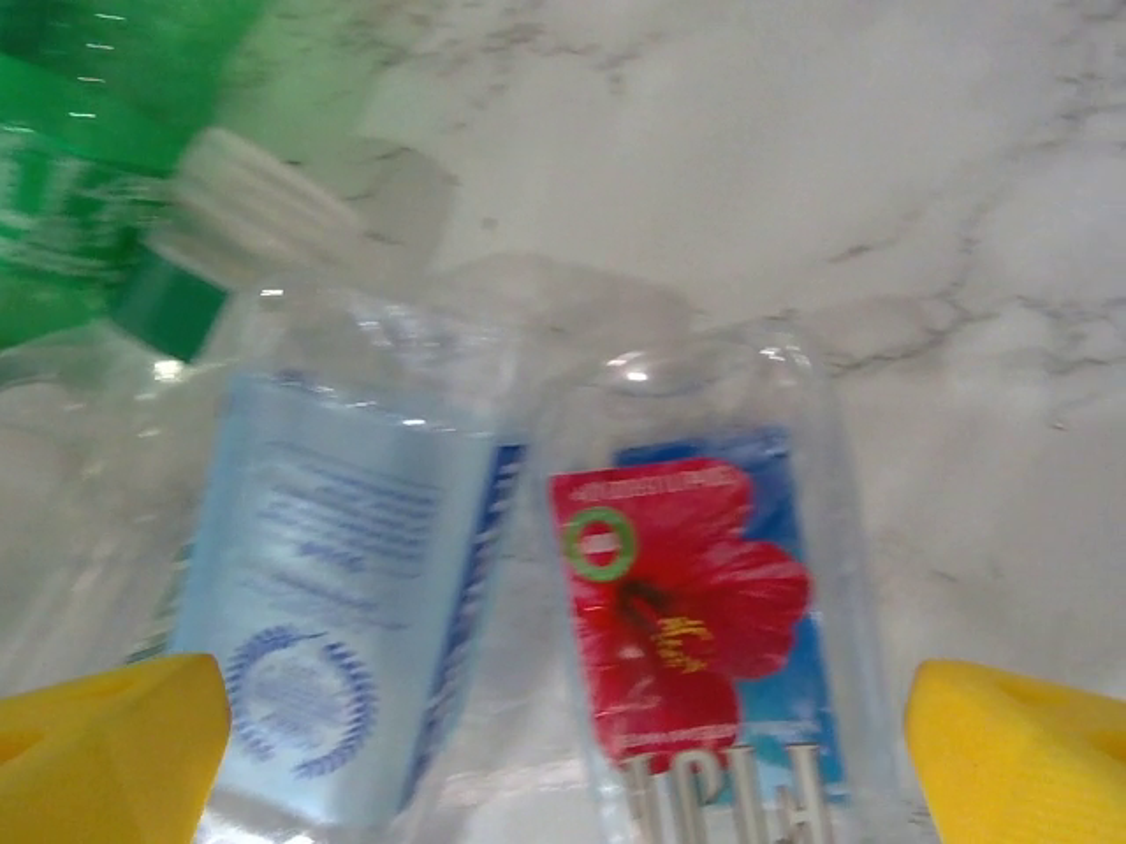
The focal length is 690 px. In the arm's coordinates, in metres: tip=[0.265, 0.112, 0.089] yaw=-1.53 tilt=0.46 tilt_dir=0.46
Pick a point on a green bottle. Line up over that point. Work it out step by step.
Green bottle: pixel (111, 123)
Going straight down, the gripper lands at: (596, 638)
Gap right in the picture ≈ -0.106 m
Gap up in the picture ≈ 0.099 m
Picture right, in the arm's axes = (cos(yaw), sin(yaw)) = (cos(-1.53), sin(-1.53)) = (0.041, -0.999)
Picture up, in the arm's axes = (-sin(yaw), cos(yaw)) = (0.999, 0.041)
Move = gap right * picture right + gap up * picture up = -0.106 * (0.041, -0.999) + 0.099 * (0.999, 0.041) = (0.095, 0.110) m
Target = tip + move = (0.265, 0.112) + (0.095, 0.110) = (0.360, 0.222) m
Length of the move = sqrt(0.095^2 + 0.110^2) = 0.145 m
Lined up before moving (within 0.02 m)? 0.145 >= 0.02, so no
